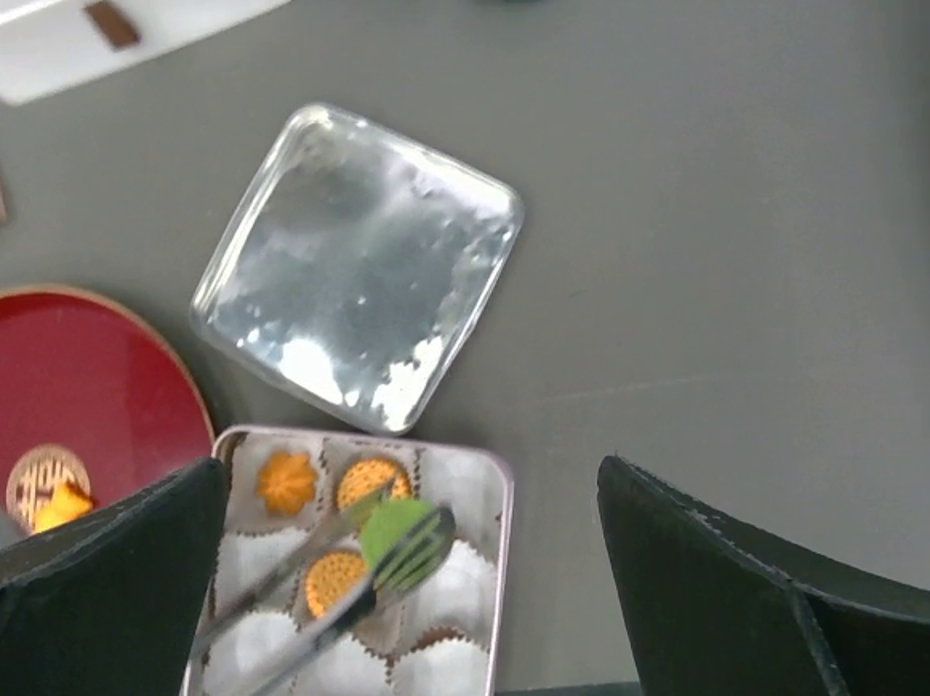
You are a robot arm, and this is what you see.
what sideways move puts the gripper in line with the red plate @ (47, 386)? Roughly is fine.

11 inches to the left.

Given the gripper's current pointing direction, how far ahead of the fingertips is the red plate @ (47, 386)? Roughly is fine.

Roughly 9 inches.

What's the approach-axis offset to the paper cup @ (341, 695) from the fingertips? Roughly is fine.

Roughly 1 inch.

How much reach is still needed along the approach axis to get level with the orange flower cookie @ (288, 476)? Roughly is fine.

Roughly 6 inches.

